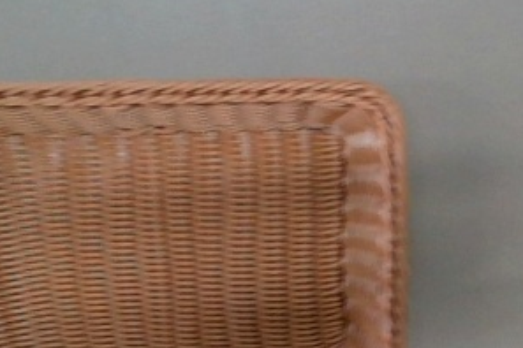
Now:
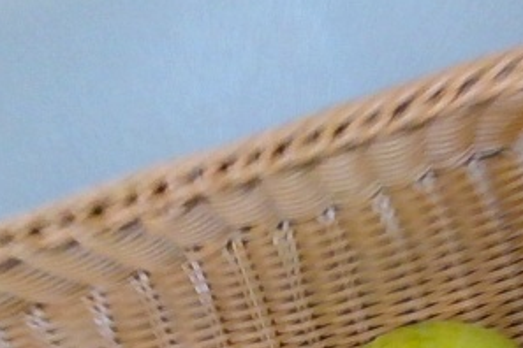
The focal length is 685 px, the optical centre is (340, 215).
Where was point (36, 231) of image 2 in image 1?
[39, 92]
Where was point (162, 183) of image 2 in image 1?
[121, 90]
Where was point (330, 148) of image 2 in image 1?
[219, 100]
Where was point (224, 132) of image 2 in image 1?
[162, 65]
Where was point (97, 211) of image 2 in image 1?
[78, 93]
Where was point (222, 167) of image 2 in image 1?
[156, 92]
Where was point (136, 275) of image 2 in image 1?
[86, 134]
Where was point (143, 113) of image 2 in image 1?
[115, 37]
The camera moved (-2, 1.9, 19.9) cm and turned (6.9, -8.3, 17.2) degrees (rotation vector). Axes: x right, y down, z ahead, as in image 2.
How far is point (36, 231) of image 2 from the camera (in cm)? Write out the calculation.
In image 1: (39, 92)
Lens distortion: small
With the camera's turn undone = (39, 92) rotated by (-6.9, 8.3, -17.2) degrees = (142, 253)
Disparity in x = 142 - 36 = 106 px
Pixels from centre = 142 - 340 = -198 px
Depth = (focal length * move right - pixels from centre * move ahead) / disparity = (685 * (-2) - (-198) * 19.9) / 106 = (-1370 - (-3940.2)) / 106 = 2570.2 / 106 = 24.2 cm
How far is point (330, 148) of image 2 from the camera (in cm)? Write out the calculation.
In image 1: (219, 100)
Lens distortion: small
With the camera's turn undone = (219, 100) rotated by (-6.9, 8.3, -17.2) degrees = (303, 209)
Disparity in y = 209 - 148 = 61 px
Pixels from centre = 209 - 215 = -6 px
Depth = (focal length * move down - pixels from centre * move ahead) / disparity = (685 * 1.9 - (-6) * 19.9) / 61 = (1301.5 - (-119.4)) / 61 = 1420.9 / 61 = 23.3 cm
